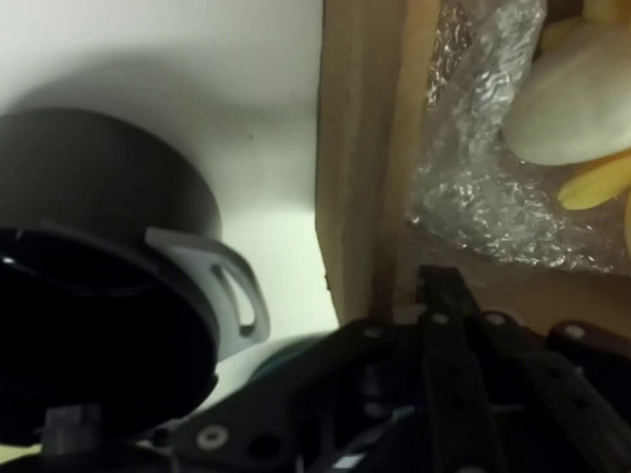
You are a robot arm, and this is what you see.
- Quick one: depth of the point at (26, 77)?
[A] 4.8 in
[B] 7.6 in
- [B] 7.6 in
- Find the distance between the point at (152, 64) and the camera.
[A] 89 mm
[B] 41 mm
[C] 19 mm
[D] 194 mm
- [D] 194 mm
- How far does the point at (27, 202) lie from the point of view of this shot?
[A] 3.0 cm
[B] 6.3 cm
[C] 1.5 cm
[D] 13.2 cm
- [D] 13.2 cm
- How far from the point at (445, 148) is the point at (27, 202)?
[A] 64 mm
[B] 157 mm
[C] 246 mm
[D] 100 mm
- [B] 157 mm
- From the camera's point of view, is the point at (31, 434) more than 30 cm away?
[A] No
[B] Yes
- [A] No
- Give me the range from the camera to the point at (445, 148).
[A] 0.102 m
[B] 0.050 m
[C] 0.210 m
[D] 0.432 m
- [C] 0.210 m
